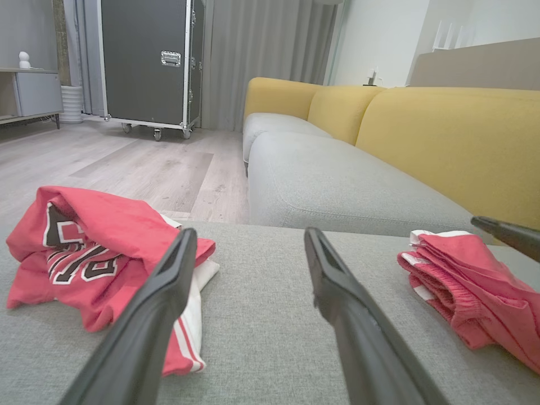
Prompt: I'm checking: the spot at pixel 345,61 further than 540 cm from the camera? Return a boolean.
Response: false

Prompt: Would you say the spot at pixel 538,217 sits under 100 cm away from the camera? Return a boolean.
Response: true

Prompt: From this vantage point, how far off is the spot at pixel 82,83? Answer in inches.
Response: Approximately 123.4 in.

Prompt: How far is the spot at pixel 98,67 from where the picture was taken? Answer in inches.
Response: Somewhere near 120.3 in.

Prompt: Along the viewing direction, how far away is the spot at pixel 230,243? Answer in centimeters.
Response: That's 35.6 cm.

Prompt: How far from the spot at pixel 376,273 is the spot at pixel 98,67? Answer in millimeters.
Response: ~3818 mm

